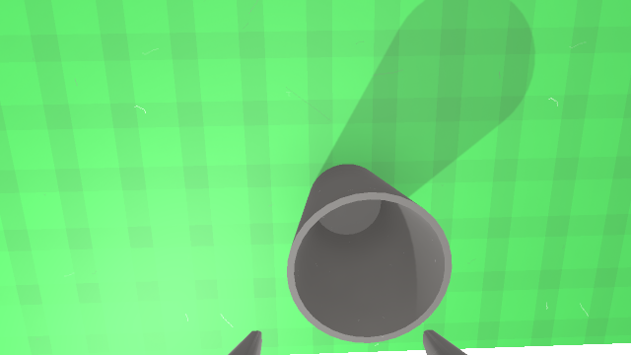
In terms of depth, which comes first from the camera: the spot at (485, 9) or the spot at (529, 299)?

The spot at (485, 9).

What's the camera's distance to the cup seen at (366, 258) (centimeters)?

23.8 centimetres.

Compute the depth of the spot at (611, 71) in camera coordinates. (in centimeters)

24.9 centimetres.

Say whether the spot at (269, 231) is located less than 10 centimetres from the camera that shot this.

No.

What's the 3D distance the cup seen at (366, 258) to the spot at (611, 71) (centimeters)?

18.5 centimetres.

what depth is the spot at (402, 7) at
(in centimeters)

23.6 centimetres.

